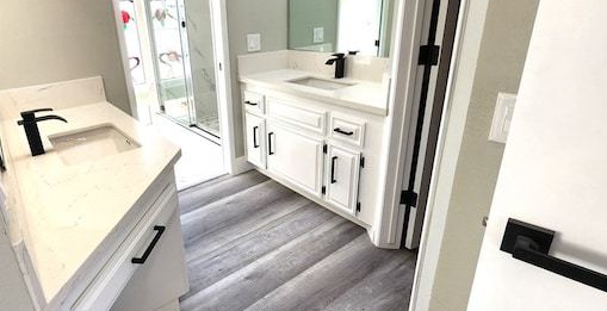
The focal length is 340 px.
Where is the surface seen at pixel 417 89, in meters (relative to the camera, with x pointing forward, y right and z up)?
(1.74, 0.56, 0.33)

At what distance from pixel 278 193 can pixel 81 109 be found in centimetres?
148

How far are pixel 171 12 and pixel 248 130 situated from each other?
221 centimetres

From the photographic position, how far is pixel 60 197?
37.5 inches

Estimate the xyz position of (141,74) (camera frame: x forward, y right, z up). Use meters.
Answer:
(4.66, -2.31, 1.15)

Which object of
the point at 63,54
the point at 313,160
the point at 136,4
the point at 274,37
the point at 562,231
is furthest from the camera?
the point at 136,4

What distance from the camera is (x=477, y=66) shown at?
0.93 meters

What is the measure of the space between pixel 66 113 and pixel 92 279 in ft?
4.27

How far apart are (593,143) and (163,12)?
14.6ft

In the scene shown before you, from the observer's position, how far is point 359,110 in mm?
1932

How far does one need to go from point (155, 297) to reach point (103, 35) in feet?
4.69

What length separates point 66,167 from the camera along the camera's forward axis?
1150mm

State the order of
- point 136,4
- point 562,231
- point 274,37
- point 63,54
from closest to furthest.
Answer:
point 562,231 < point 63,54 < point 274,37 < point 136,4

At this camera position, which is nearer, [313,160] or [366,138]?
[366,138]

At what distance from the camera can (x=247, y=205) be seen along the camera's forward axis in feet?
8.29

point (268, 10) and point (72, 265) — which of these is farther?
point (268, 10)

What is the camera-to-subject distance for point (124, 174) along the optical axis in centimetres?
108

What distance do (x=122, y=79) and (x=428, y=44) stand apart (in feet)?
5.61

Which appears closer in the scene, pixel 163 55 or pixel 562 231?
pixel 562 231

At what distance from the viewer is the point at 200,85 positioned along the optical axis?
3839 mm

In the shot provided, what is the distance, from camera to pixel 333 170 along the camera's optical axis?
87.4 inches

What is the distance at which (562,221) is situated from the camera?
65 centimetres

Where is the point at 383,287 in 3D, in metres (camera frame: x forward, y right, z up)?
(1.84, 0.41, -0.68)
